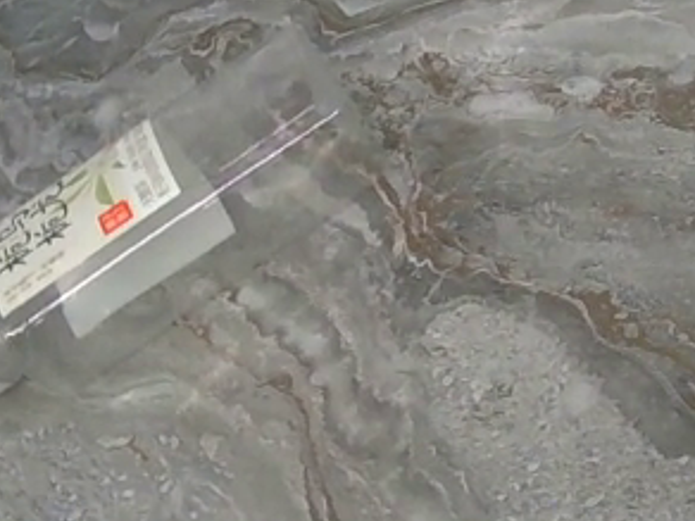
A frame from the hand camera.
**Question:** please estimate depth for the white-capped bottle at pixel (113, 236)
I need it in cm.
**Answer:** 35.3 cm.

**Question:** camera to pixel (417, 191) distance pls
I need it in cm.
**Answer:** Pixel (417, 191) sits about 37.2 cm away.

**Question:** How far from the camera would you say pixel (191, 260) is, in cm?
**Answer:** It's roughly 36.5 cm from the lens.

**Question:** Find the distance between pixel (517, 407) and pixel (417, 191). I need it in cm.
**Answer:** The distance is about 10.8 cm.

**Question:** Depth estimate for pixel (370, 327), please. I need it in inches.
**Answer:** Approximately 13.6 in.

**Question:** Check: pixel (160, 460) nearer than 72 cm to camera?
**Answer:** yes

